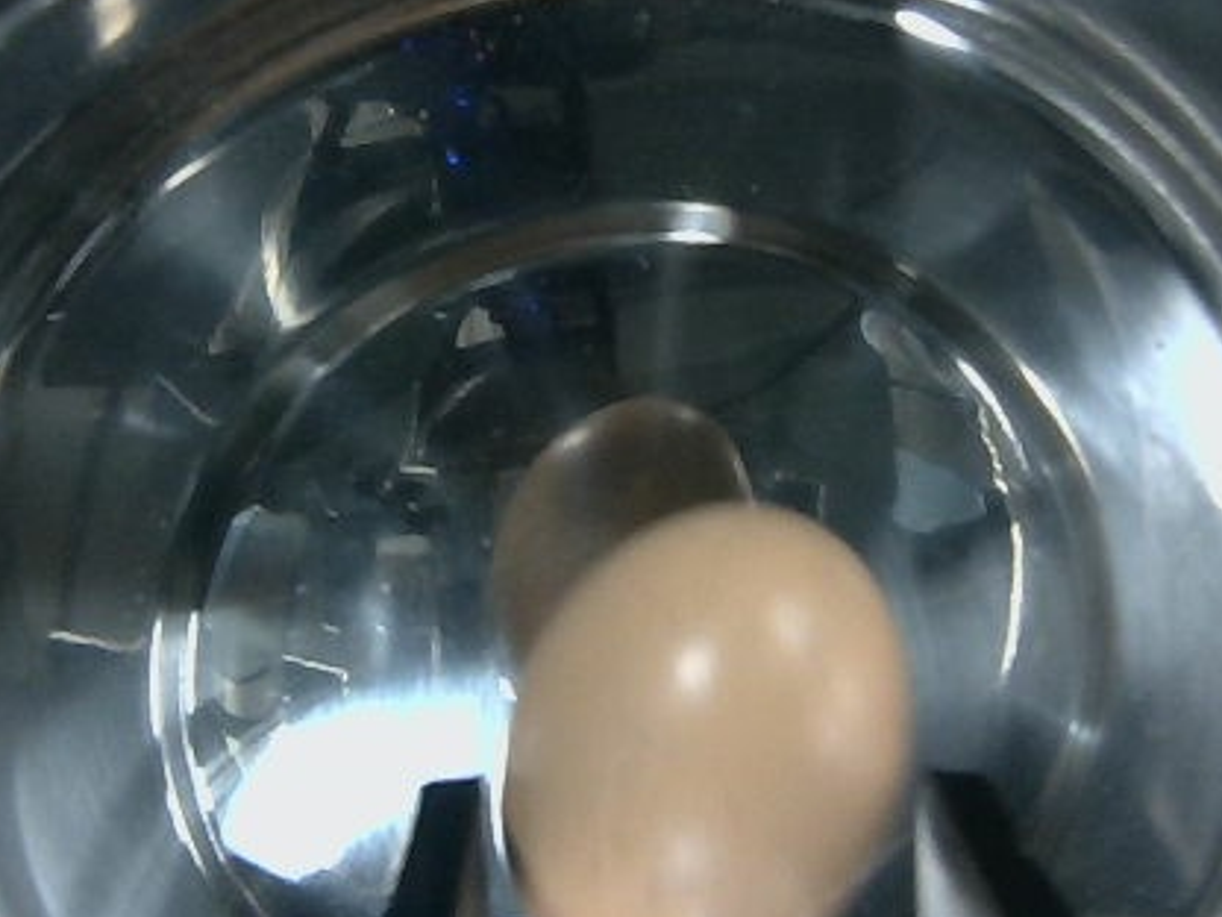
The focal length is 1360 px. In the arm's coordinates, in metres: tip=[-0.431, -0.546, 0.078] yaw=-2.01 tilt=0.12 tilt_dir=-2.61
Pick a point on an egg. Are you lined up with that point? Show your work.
Egg: at (709, 748)
Going straight down, the gripper lands at: (700, 860)
Offset right in the image ≈ -0.003 m
Offset up in the image ≈ 0.024 m
Image right, in the arm's axes = (cos(yaw), sin(yaw)) = (cos(-2.01), sin(-2.01)) = (-0.425, -0.905)
Image up, in the arm's axes = (-sin(yaw), cos(yaw)) = (0.905, -0.425)
Move = offset right × image right + offset up × image up = -0.003 × (-0.425, -0.905) + 0.024 × (0.905, -0.425) = (0.023, -0.007) m
New position = tip + move = (-0.431, -0.546) + (0.023, -0.007) = (-0.408, -0.553) m
Distance to move = √(0.023² + (-0.007)²) = 0.024 m
Lined up (within 0.02 m)? 0.024 ≥ 0.02, so no
